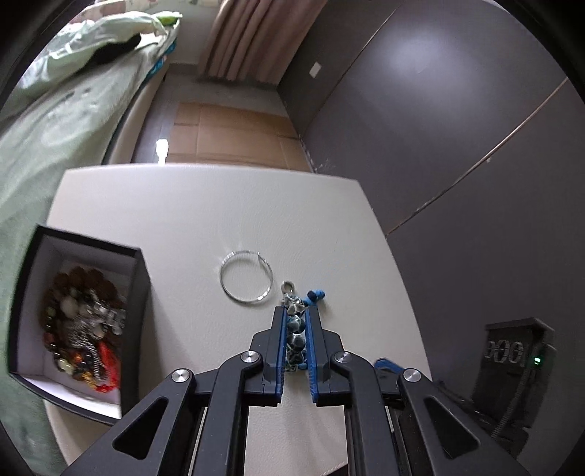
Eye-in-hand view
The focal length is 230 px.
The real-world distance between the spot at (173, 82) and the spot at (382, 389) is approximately 1657 millimetres.
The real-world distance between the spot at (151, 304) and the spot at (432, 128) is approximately 766 millimetres.
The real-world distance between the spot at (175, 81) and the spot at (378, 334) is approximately 1655 millimetres.
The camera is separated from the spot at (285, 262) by 233 millimetres.
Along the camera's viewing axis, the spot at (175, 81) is 975 millimetres out.
